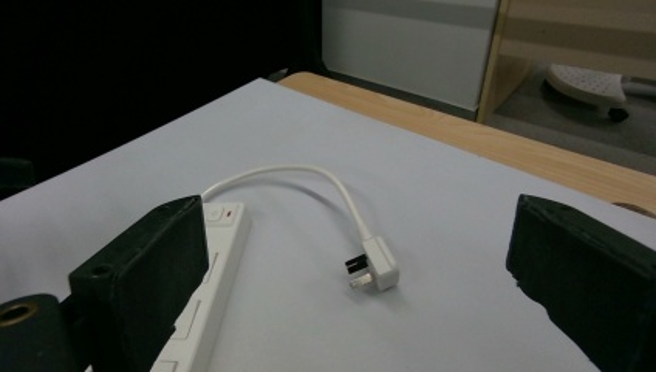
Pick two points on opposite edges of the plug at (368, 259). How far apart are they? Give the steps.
Actual size: about 3.8 cm
Opposite edges: (362, 242), (379, 290)
Size in pixels = sqrt((379 - 362)^2 + (290 - 242)^2) = 51 px
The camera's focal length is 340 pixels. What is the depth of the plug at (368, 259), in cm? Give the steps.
Distance = focal length * actual size / size in pixels = 340 * 3.8 / 51 = 25.3 cm
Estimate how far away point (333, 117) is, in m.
0.476
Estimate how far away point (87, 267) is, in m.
0.061
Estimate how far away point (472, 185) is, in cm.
34.5
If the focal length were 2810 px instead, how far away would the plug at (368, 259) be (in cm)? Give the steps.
Distance = focal length * actual size / size in pixels = 2810 * 3.8 / 51 = 209.4 cm
